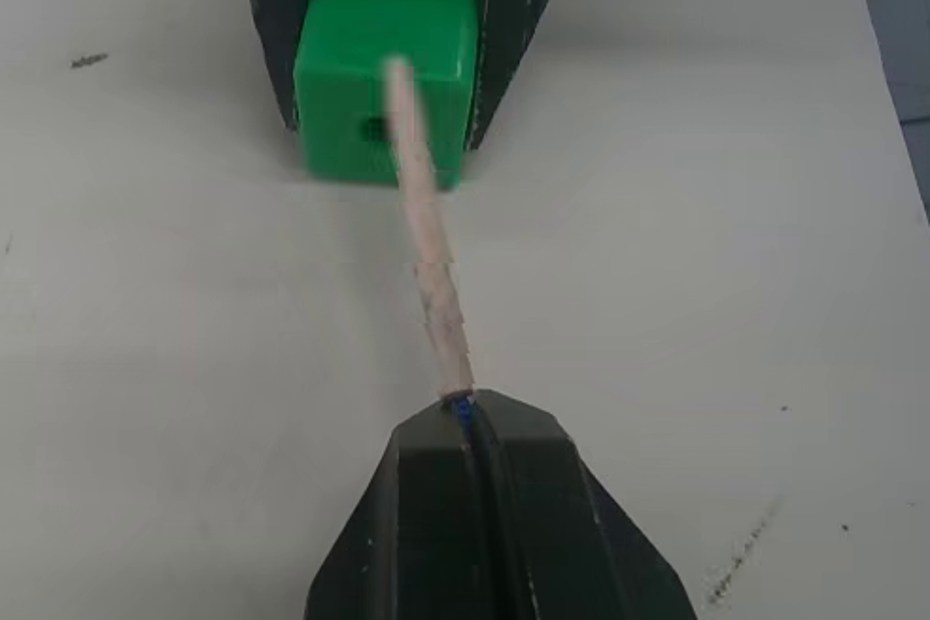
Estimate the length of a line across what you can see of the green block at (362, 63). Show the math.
Real size ≈ 2.9 cm
Edge pixels: (298, 58), (473, 73)
Size in the image = √((473 - 298)² + (73 - 58)²) = 176 px
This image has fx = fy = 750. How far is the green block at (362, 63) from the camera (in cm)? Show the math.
Depth = focal length × real size / size in the image = 750 × 2.9 / 176 = 12.4 cm
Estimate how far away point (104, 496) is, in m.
0.121
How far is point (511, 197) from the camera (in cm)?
14.7
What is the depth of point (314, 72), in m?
0.122
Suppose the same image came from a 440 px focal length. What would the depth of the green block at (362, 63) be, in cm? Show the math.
Depth = focal length × real size / size in the image = 440 × 2.9 / 176 = 7.2 cm
